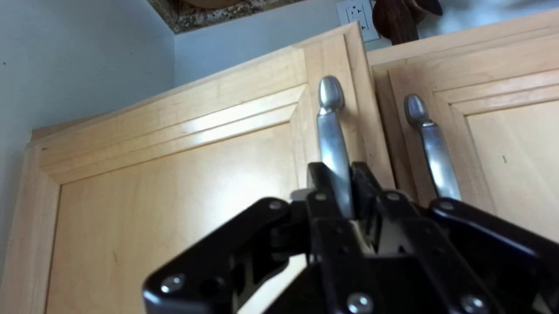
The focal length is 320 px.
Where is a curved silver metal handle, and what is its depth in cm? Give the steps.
Location: (443, 177)
Opposite edges: (424, 151), (445, 143)
Span in the image = √((445 − 424)² + (151 − 143)²) = 22 px
Actual span ≈ 1.4 cm
Depth = focal length × actual span ÷ span in the image = 320 × 1.4 ÷ 22 = 20.4 cm
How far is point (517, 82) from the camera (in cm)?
22.7
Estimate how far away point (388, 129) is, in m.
0.239
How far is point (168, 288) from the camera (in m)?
0.080
